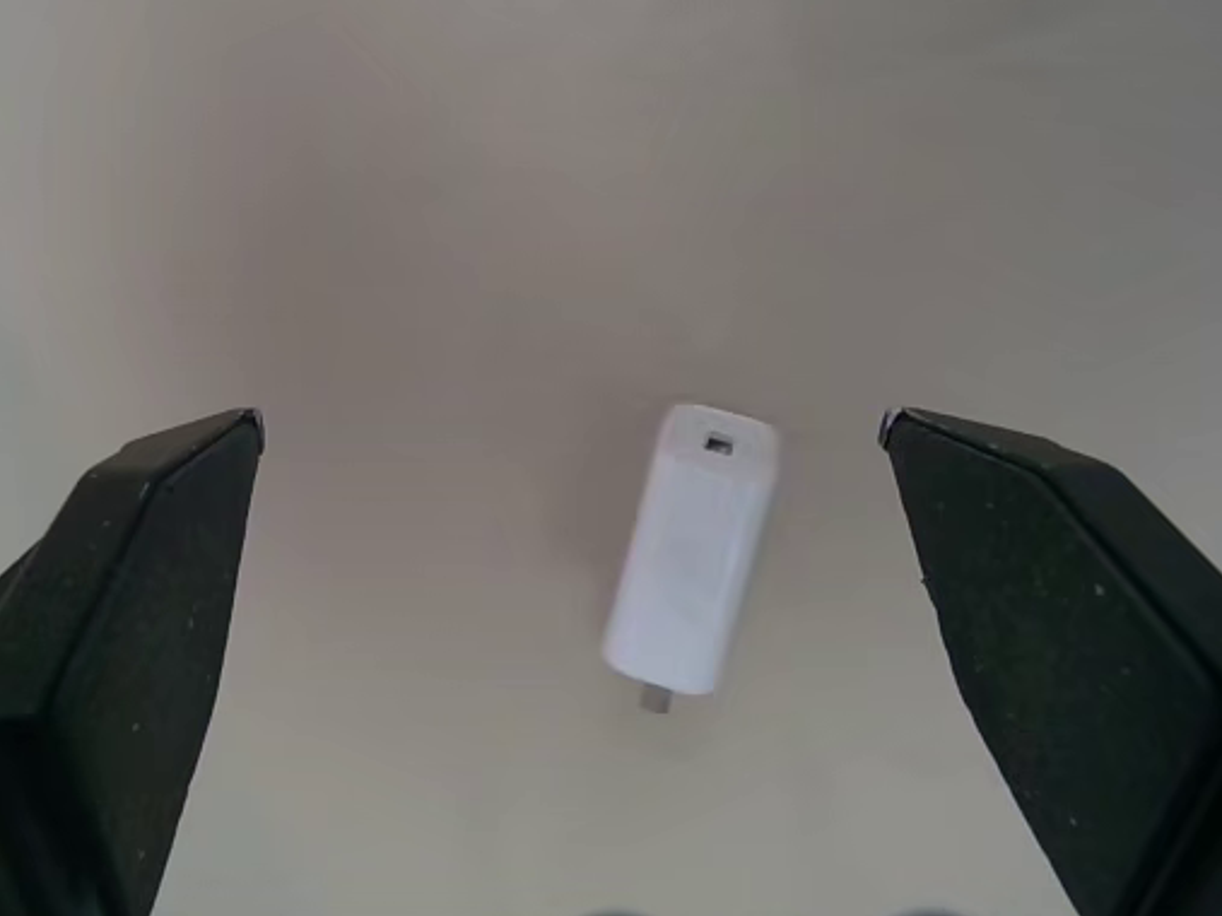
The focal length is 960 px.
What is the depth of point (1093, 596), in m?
0.068
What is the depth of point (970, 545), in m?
0.086
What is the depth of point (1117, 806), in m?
0.066
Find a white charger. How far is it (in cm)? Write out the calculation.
Location: (688, 548)
Endpoints: (656, 688), (728, 412)
Size in pixels = sqrt((728 - 656)^2 + (688 - 412)^2) = 285 px
Physical size ≈ 5.2 cm
Distance from the camera = focal length * physical size / size in pixels = 960 * 5.2 / 285 = 17.5 cm
